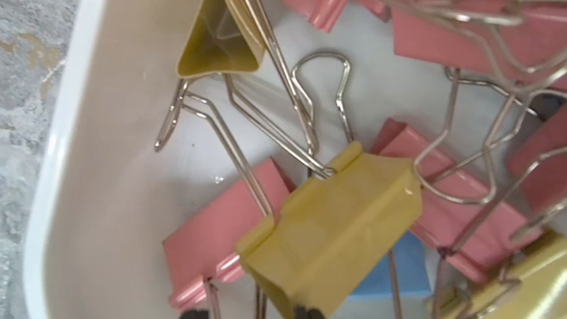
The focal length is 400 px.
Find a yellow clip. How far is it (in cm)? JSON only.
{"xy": [344, 216], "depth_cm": 10.5}
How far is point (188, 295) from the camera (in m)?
0.129
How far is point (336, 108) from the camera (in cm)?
14.0
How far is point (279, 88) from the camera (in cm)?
14.1
